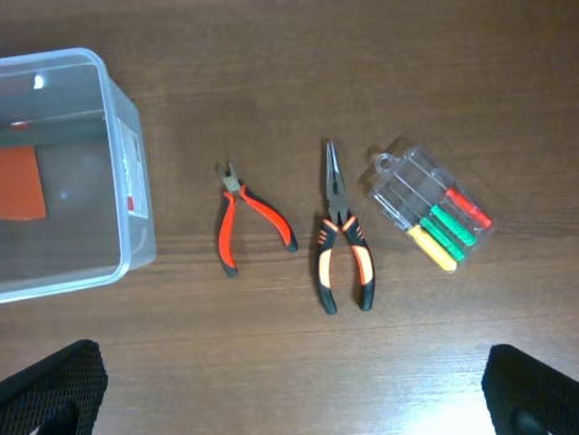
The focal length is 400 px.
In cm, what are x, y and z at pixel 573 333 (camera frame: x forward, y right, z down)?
(39.3, 28.6, 11.7)

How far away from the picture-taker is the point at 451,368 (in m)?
0.392

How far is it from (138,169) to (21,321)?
201 millimetres

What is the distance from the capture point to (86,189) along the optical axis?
0.405 m

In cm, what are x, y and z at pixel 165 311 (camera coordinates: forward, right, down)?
(39.8, -12.3, 9.4)

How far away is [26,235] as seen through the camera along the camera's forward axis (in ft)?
1.323

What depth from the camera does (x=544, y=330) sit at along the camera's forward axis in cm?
39.3

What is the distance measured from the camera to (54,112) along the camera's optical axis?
1.323 feet

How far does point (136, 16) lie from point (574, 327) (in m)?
0.553

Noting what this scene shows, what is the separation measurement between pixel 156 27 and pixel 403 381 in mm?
442

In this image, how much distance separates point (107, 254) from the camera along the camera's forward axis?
1.316 ft

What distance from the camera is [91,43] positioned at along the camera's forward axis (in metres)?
0.416

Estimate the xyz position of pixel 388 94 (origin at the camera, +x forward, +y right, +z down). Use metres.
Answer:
(0.409, 0.103, -0.127)

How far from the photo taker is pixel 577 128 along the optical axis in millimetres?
405

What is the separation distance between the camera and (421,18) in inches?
16.28

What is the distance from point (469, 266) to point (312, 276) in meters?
0.159

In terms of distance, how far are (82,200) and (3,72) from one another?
0.441 feet

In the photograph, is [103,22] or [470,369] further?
[103,22]

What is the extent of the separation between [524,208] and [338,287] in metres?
0.207
